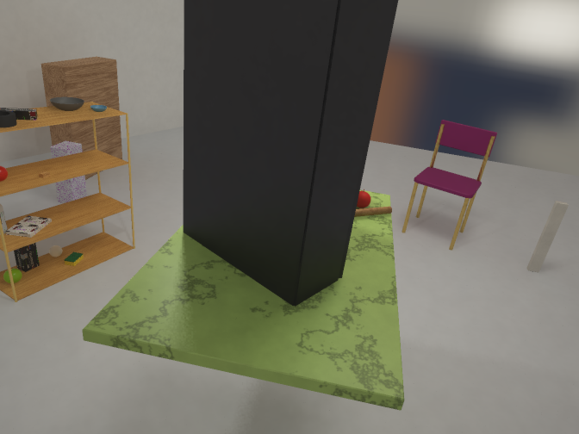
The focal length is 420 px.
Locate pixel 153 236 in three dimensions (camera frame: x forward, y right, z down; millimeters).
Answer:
(2849, -901, 130)

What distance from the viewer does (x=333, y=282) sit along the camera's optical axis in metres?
1.030

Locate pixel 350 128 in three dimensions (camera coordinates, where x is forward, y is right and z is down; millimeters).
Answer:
(825, 120, -173)

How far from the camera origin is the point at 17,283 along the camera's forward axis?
2260mm

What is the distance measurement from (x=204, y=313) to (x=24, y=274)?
1.920 meters

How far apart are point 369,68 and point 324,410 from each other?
1.448m

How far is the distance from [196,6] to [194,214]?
1.606 feet

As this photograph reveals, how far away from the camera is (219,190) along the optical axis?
3.312 ft

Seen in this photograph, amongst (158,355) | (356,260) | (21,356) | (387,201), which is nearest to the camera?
(158,355)

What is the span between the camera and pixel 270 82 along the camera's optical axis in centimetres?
80.8

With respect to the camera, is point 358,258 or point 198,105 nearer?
point 198,105

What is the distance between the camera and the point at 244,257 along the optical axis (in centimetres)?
101.1

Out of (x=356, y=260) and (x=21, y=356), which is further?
(x=21, y=356)

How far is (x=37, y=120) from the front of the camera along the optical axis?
79.25 inches

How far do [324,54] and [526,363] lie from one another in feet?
6.889

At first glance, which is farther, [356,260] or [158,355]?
[356,260]

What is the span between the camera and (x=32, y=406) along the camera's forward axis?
1641 mm

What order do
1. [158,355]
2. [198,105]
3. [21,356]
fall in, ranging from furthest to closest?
1. [21,356]
2. [198,105]
3. [158,355]

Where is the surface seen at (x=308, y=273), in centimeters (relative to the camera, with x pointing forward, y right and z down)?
(92.0, 4.1, 12.3)

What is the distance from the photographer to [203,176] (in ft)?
3.405

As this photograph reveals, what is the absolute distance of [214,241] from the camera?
107.7cm

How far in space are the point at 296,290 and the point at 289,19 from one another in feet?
1.762

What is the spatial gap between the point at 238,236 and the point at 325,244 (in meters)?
0.215
